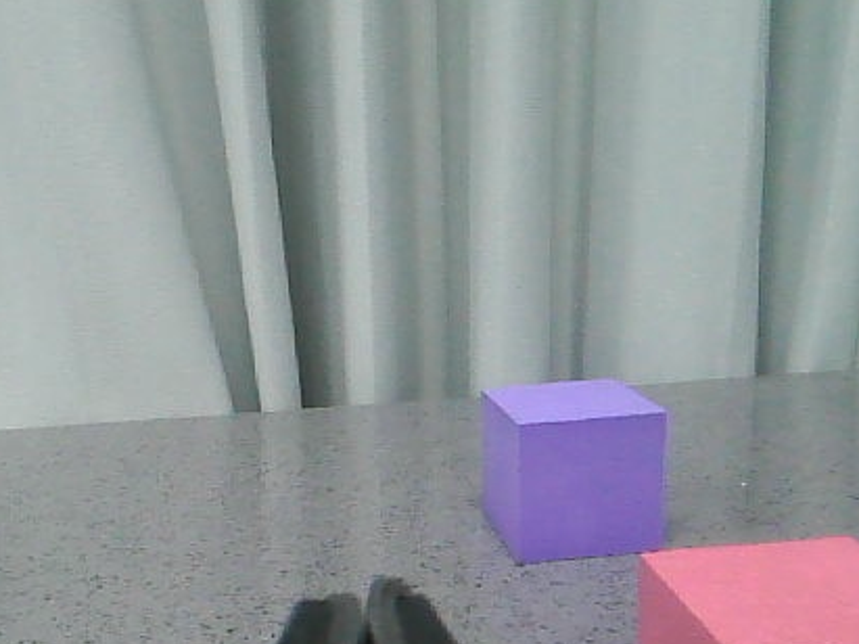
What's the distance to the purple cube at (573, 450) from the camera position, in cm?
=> 40.6 cm
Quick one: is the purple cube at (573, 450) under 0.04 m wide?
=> No
